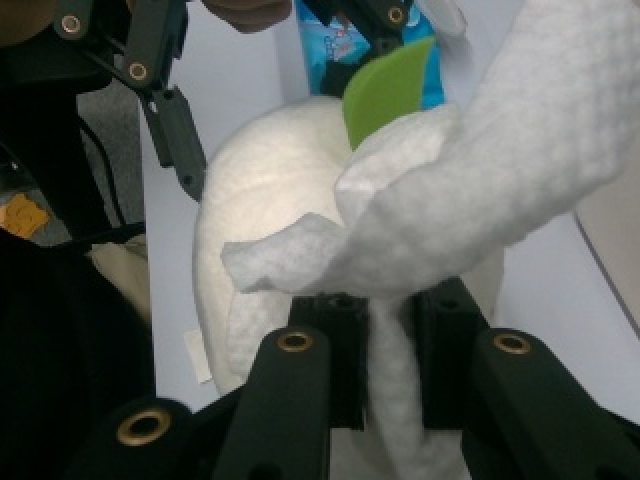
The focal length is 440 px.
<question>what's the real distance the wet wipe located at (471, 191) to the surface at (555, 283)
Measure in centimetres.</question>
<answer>30.2</answer>
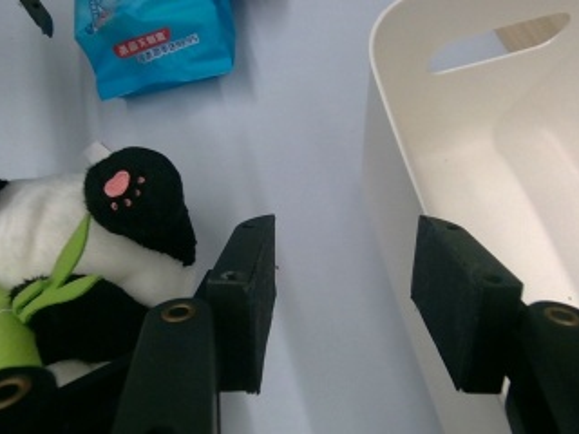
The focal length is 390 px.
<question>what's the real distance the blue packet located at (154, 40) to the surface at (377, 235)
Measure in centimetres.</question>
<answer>22.7</answer>
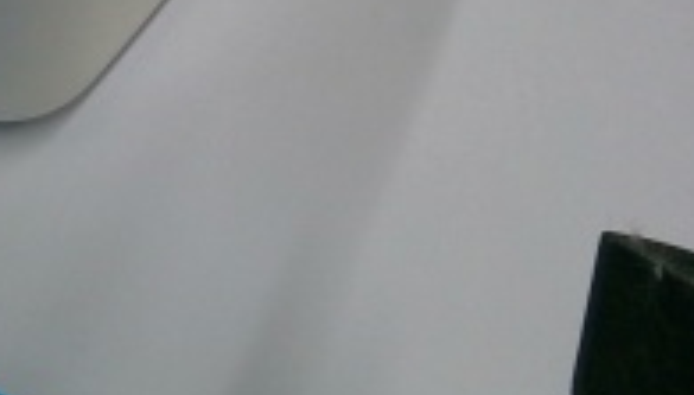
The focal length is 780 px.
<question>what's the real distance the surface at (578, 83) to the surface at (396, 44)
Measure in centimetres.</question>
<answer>6.8</answer>
